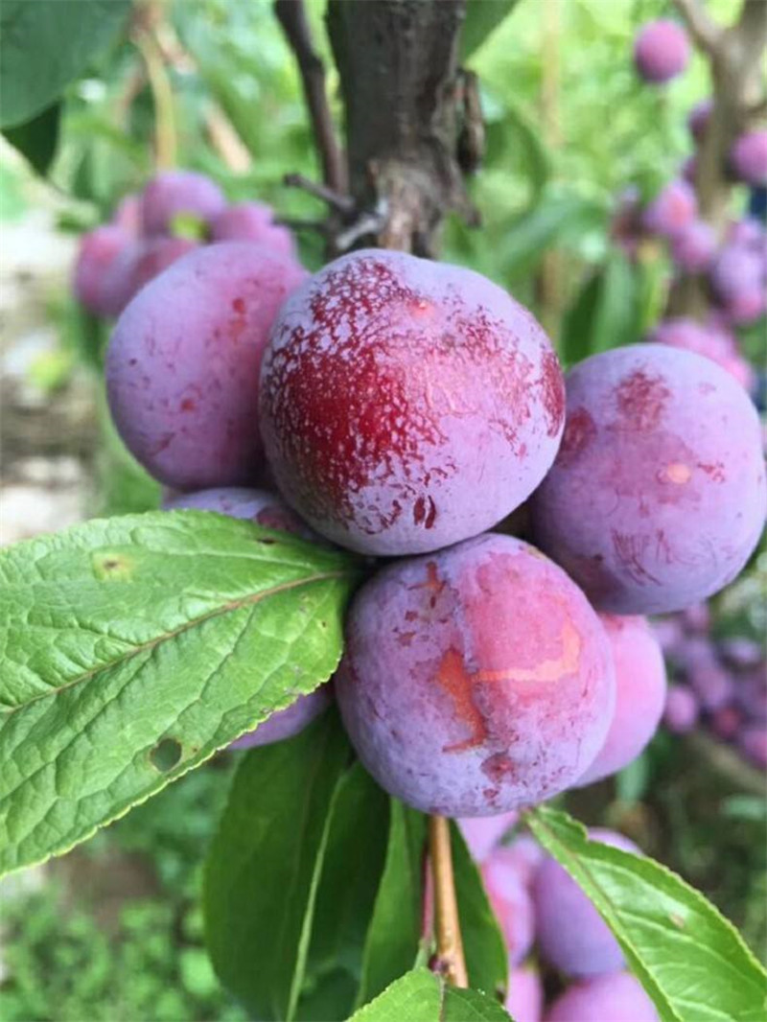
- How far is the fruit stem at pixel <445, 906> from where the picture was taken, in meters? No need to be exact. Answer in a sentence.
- That's 0.25 m.
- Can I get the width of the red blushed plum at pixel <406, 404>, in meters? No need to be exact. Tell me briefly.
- Best guess: 0.04 m.
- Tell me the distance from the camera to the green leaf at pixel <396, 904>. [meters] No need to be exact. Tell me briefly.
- Depth: 0.26 m.
